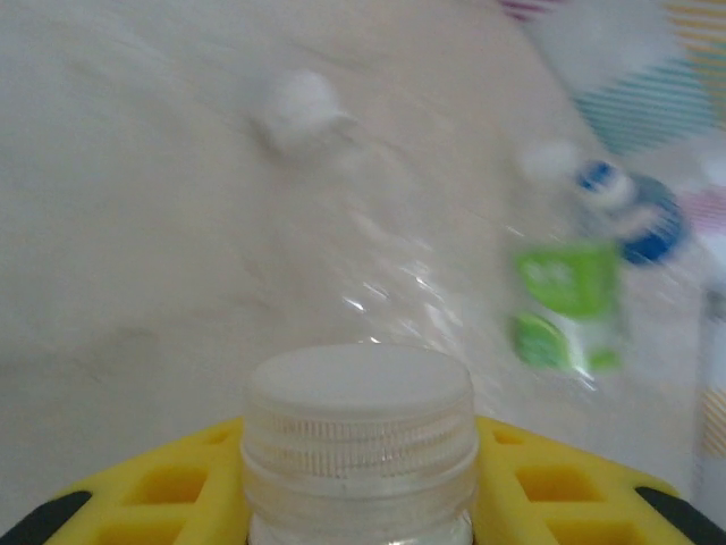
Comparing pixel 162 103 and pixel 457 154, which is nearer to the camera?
pixel 162 103

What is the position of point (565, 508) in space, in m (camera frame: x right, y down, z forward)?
(0.027, 0.031, 0.058)

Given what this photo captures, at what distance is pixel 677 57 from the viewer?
0.32 m

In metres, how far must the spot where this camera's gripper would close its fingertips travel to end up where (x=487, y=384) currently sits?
0.20

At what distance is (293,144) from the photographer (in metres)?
0.17

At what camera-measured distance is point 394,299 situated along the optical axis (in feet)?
0.76

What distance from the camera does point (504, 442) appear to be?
79mm

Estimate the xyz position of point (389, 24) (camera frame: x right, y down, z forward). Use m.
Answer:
(0.018, -0.136, 0.241)

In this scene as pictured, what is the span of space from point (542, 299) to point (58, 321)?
245mm

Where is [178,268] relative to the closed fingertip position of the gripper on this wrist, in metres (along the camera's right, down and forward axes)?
(-0.066, -0.037, 0.071)

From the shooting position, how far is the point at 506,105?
1.010 ft

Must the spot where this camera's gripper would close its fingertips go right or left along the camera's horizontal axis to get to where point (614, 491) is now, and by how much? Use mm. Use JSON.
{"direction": "right", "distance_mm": 35}

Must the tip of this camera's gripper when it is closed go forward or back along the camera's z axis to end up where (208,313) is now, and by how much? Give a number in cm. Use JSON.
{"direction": "forward", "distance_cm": 7.7}

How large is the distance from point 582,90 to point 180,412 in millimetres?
386

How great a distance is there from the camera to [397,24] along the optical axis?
245 mm

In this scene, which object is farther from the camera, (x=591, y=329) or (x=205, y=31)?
(x=591, y=329)

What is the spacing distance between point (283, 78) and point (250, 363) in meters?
0.12

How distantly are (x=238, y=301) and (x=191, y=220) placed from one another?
3.6 centimetres

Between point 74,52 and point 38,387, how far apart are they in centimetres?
10.9

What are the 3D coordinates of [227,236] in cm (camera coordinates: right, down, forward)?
(-5.1, -1.5, 17.6)

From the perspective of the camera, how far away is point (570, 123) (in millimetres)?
365

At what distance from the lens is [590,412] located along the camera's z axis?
1.173ft

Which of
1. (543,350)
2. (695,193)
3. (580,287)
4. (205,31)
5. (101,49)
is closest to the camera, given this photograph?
(101,49)

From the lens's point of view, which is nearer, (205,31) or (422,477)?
(422,477)

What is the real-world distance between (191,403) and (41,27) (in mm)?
135

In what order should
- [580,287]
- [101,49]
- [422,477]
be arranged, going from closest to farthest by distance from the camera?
[422,477] < [101,49] < [580,287]

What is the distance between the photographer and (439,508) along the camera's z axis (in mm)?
63
